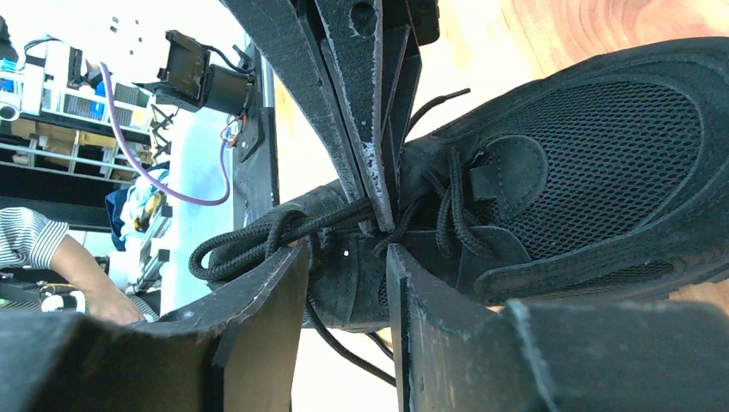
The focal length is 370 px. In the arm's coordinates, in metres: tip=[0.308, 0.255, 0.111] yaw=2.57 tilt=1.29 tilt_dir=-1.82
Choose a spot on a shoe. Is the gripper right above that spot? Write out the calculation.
Shoe: pixel (566, 186)
Spot straight below the gripper: (354, 249)
Error right in the image ~ 0.076 m
Error up in the image ~ 0.013 m
Image right, in the arm's axes = (cos(yaw), sin(yaw)) = (cos(2.57), sin(2.57)) = (-0.841, 0.541)
Image up, in the arm's axes = (-sin(yaw), cos(yaw)) = (-0.541, -0.841)
Move = error right * image right + error up * image up = 0.076 * (-0.841, 0.541) + 0.013 * (-0.541, -0.841) = (-0.071, 0.030) m
New position = tip + move = (0.308, 0.255) + (-0.071, 0.030) = (0.237, 0.285) m
Length of the move = sqrt((-0.071)**2 + 0.030**2) = 0.077 m
Lined up (within 0.02 m)? 0.077 >= 0.02, so no
